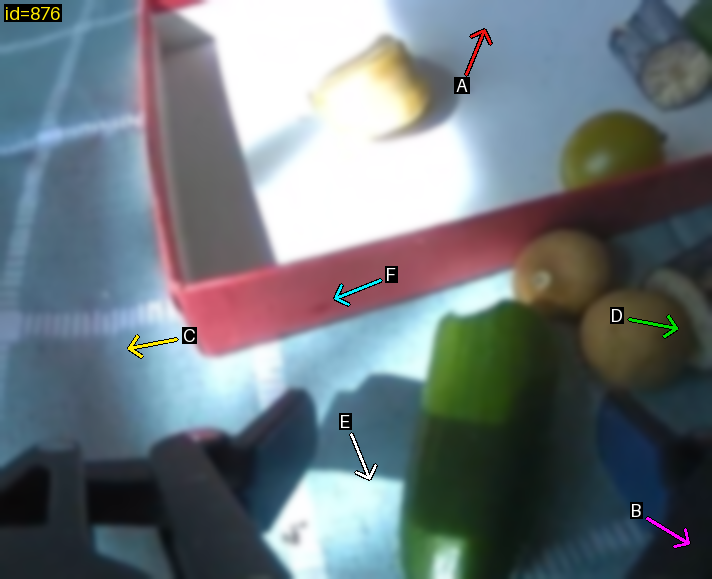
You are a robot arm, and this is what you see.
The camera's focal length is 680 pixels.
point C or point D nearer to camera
point D
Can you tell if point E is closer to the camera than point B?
no
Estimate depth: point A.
293 millimetres
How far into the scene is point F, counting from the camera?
195 millimetres
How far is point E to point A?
215 millimetres
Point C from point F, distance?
67 millimetres
